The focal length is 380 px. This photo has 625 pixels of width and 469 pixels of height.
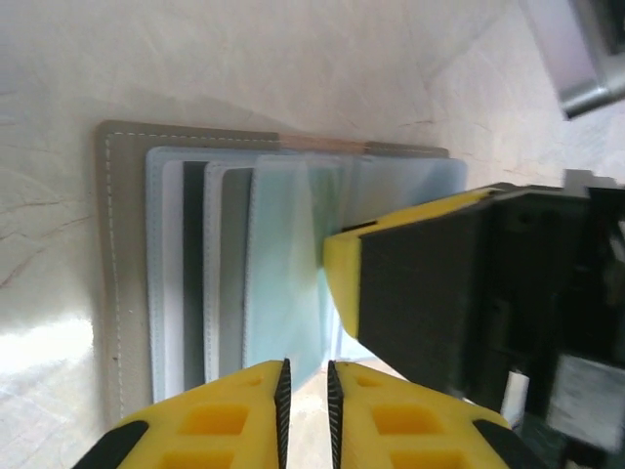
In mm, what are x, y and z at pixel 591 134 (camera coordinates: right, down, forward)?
(245, -87, 326)

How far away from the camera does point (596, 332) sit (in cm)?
8.0

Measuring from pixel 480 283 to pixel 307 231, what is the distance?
62 mm

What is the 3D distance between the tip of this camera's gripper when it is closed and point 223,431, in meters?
0.028

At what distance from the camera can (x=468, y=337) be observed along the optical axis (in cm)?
10.4

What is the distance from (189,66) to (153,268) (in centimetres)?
5.8

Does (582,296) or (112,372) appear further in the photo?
(112,372)

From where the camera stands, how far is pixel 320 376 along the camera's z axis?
18.3 cm

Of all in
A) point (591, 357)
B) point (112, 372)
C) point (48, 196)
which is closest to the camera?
point (591, 357)

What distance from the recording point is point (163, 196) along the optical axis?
4.07 inches

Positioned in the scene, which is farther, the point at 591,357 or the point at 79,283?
the point at 79,283

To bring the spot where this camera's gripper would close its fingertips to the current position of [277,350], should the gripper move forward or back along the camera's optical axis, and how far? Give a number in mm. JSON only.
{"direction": "forward", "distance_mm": 50}

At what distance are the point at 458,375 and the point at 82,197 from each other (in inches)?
4.46

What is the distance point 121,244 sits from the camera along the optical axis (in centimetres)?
10.9

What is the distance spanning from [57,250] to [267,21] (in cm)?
9.1

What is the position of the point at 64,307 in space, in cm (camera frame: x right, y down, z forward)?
(-6.7, 2.0, 10.5)

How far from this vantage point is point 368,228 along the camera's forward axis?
134 mm

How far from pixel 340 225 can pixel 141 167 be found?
78 millimetres

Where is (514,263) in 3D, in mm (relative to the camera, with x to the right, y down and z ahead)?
(53, 7, 97)

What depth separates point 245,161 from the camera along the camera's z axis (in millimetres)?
116

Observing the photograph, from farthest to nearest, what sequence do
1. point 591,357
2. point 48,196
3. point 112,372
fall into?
point 112,372
point 48,196
point 591,357

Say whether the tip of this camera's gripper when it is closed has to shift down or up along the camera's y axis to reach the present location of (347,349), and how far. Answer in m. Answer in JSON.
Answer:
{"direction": "down", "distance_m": 0.019}

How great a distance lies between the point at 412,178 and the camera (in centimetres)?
17.2

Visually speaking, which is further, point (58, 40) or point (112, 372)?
point (112, 372)

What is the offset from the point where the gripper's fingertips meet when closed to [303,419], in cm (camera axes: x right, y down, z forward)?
(-0.3, 5.3, 9.0)

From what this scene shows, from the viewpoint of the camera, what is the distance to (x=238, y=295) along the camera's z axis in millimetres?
124
